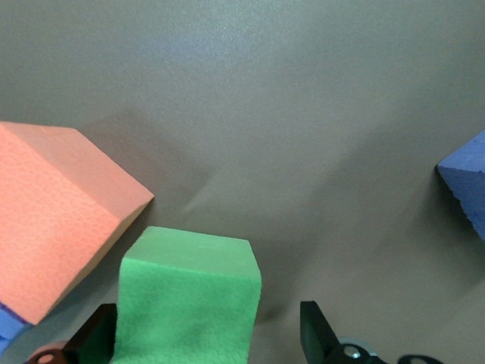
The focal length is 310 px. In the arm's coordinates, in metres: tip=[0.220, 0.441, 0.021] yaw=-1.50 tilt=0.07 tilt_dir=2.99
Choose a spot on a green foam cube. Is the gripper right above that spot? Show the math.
Green foam cube: at (187, 312)
Spot straight below the gripper: (209, 305)
Gap right in the image ≈ -0.007 m
Gap up in the image ≈ 0.017 m (measured in the arm's xy plane; from this camera angle, the point appears below the landing spot)
Image right, in the arm's axes = (cos(yaw), sin(yaw)) = (cos(-1.50), sin(-1.50)) = (0.071, -0.997)
Image up, in the arm's axes = (-sin(yaw), cos(yaw)) = (0.997, 0.071)
Move = gap right × image right + gap up × image up = -0.007 × (0.071, -0.997) + 0.017 × (0.997, 0.071) = (0.016, 0.008) m
Target = tip + move = (0.220, 0.441) + (0.016, 0.008) = (0.236, 0.449) m
Distance to move = √(0.016² + 0.008²) = 0.018 m
Lined up (within 0.02 m)? 0.018 < 0.02, so yes
